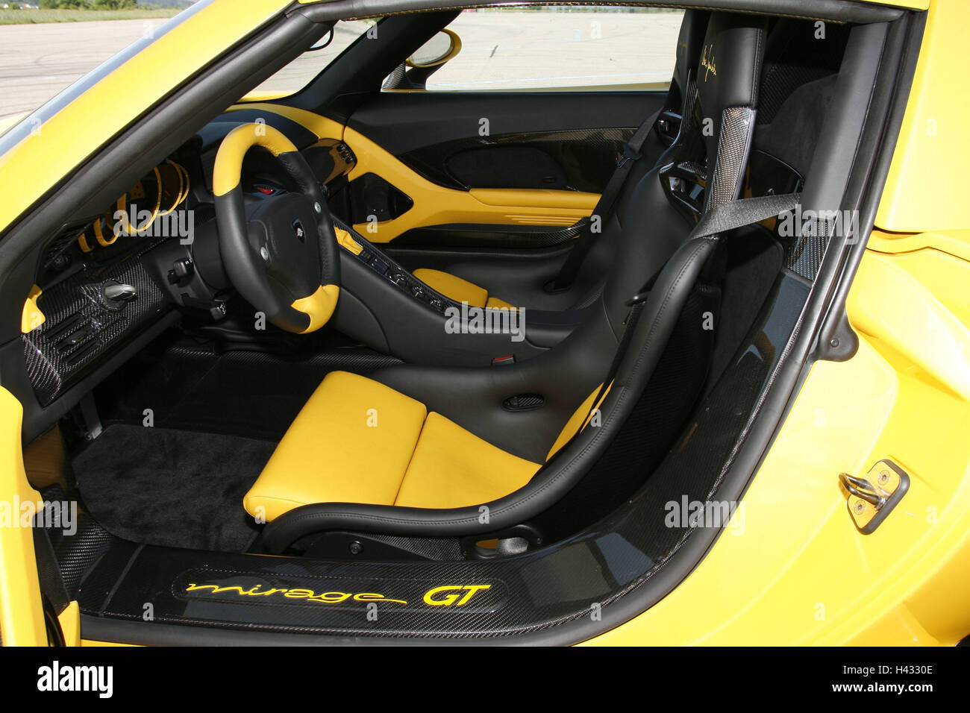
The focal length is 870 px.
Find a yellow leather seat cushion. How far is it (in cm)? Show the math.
Pixel: (342, 447)
Opposite edges: (246, 509), (417, 400)
Span in pixels = sqrt((417 - 246)^2 + (509 - 400)^2) = 203 px
Physical span: about 32.0 cm
Depth = focal length * physical span / span in pixels = 870 * 32.0 / 203 = 137.1 cm
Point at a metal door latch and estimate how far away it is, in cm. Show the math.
Pixel: (874, 494)
Opposite edges: (853, 521), (897, 465)
Span in pixels = sqrt((897 - 853)^2 + (521 - 465)^2) = 71 px
Physical span: about 7.5 cm
Depth = focal length * physical span / span in pixels = 870 * 7.5 / 71 = 91.9 cm
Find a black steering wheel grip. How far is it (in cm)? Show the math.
Pixel: (268, 252)
Opposite edges: (242, 124), (307, 332)
Span in pixels = sqrt((307 - 242)^2 + (332 - 124)^2) = 218 px
Physical span: about 33.8 cm
Depth = focal length * physical span / span in pixels = 870 * 33.8 / 218 = 134.9 cm
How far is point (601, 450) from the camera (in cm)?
112.6
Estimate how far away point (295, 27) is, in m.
0.923
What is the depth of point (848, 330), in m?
0.934
